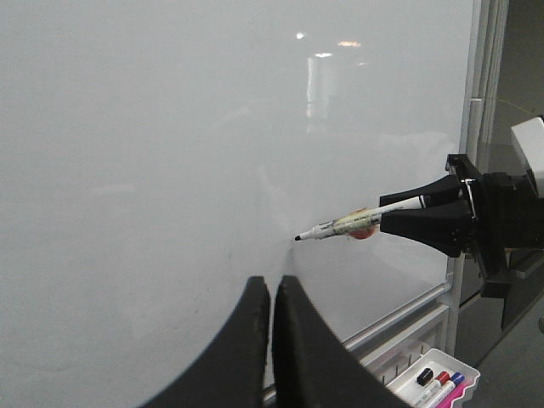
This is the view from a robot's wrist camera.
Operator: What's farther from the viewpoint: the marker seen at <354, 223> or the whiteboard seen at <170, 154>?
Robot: the marker
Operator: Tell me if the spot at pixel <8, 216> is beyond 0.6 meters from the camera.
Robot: no
